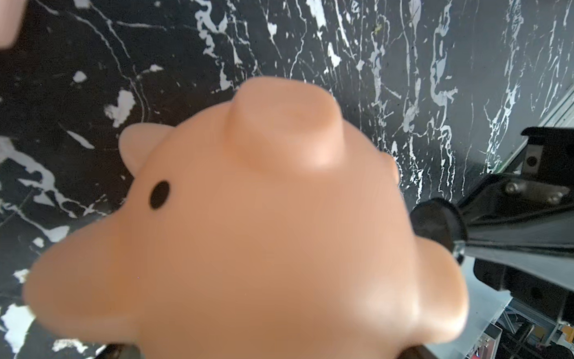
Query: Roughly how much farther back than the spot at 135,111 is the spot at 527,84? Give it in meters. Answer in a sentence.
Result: The spot at 527,84 is 0.258 m farther back.
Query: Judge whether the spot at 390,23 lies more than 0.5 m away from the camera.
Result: No
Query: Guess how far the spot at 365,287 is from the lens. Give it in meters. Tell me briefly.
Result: Roughly 0.067 m.
